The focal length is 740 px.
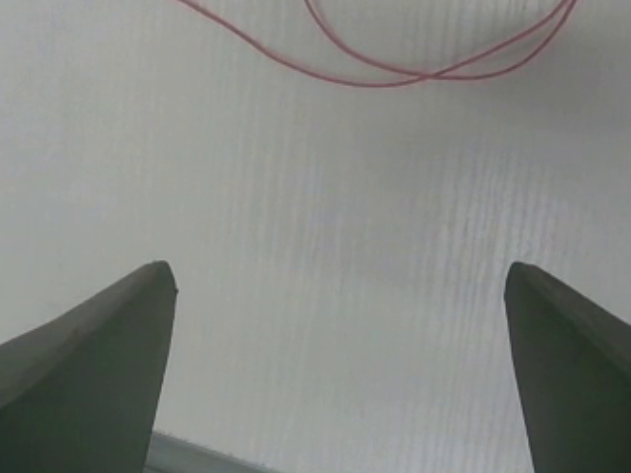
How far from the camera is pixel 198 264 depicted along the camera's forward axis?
11.57 inches

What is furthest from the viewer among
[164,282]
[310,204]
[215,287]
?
[215,287]

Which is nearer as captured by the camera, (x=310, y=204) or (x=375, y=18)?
(x=375, y=18)

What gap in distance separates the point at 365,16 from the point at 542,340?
0.485 ft

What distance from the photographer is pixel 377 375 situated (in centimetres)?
28.0

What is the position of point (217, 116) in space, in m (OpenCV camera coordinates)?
(-0.036, -0.044, 0.271)

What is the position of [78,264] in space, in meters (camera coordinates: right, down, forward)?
(-0.099, 0.012, 0.316)

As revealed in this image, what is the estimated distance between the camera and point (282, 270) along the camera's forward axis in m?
0.281

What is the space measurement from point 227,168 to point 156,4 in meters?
0.064

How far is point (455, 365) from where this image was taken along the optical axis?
0.267 metres

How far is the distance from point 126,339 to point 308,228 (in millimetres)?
155

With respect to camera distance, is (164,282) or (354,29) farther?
(354,29)

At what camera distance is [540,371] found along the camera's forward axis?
0.125 metres

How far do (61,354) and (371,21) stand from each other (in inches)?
6.86

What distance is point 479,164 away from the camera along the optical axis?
0.792ft

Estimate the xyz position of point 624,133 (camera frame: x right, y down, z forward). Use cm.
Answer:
(9.5, -3.1, 22.2)

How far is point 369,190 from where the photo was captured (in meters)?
0.258

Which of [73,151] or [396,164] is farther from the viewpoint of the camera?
[73,151]

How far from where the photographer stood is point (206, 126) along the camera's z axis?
274 millimetres

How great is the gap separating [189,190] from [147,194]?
0.062 ft

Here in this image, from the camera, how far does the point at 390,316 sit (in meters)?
0.271

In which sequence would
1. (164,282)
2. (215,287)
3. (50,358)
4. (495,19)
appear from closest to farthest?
(50,358)
(164,282)
(495,19)
(215,287)

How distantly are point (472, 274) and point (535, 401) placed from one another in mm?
126
